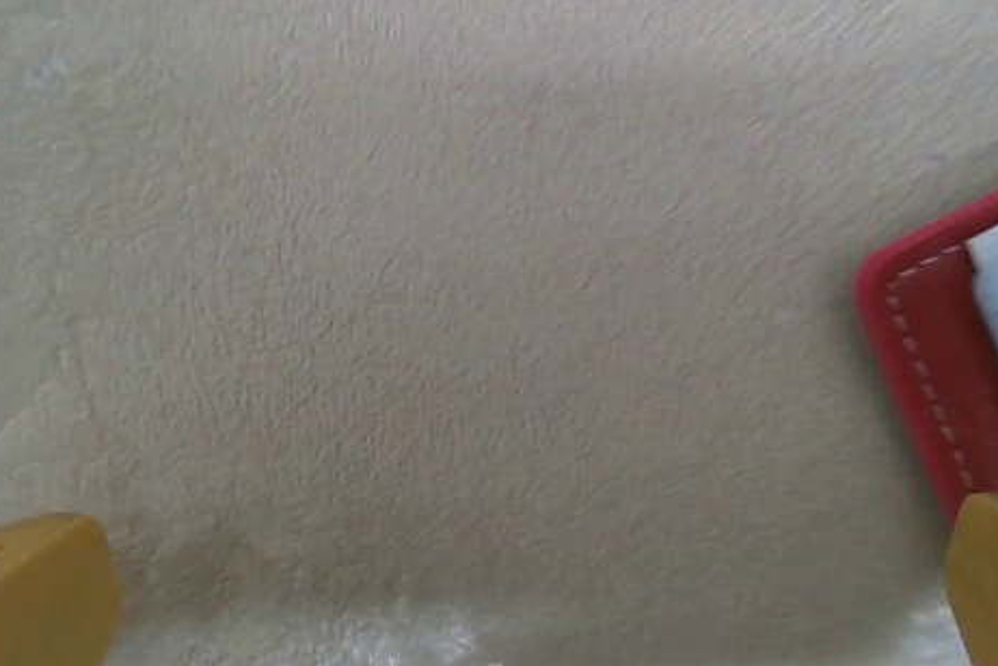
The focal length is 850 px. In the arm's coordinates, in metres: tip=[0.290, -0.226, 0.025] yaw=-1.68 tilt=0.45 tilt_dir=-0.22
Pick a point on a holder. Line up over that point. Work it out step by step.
Holder: at (934, 368)
Where the gripper would land: (516, 510)
Offset right in the picture ~ 0.048 m
Offset up in the picture ~ 0.018 m
Picture right, in the arm's axes = (cos(yaw), sin(yaw)) = (cos(-1.68), sin(-1.68)) = (-0.109, -0.994)
Picture up, in the arm's axes = (-sin(yaw), cos(yaw)) = (0.994, -0.109)
Move = offset right * picture right + offset up * picture up = 0.048 * (-0.109, -0.994) + 0.018 * (0.994, -0.109) = (0.013, -0.050) m
Goal = tip + move = (0.290, -0.226) + (0.013, -0.050) = (0.303, -0.276) m
Length of the move = sqrt(0.013**2 + (-0.050)**2) = 0.052 m
Lined up before moving (within 0.02 m)? 0.052 >= 0.02, so no
